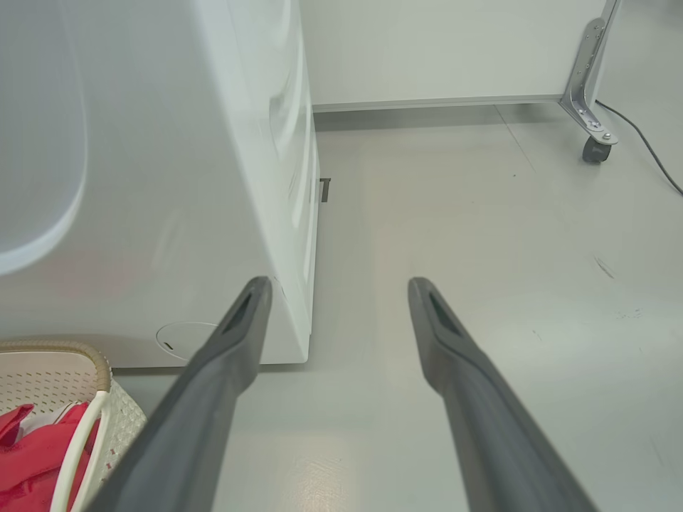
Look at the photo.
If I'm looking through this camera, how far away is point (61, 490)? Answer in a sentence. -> The depth is 21.2 cm.
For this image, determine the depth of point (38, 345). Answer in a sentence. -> I'd say 31.7 cm.
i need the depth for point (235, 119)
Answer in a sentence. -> It's roughly 20.7 cm from the lens.
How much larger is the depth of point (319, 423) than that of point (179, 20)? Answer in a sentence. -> It's 21.4 cm farther away.
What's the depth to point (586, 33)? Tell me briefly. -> 70.1 cm or so.
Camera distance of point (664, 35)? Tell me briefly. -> 131.6 cm or so.
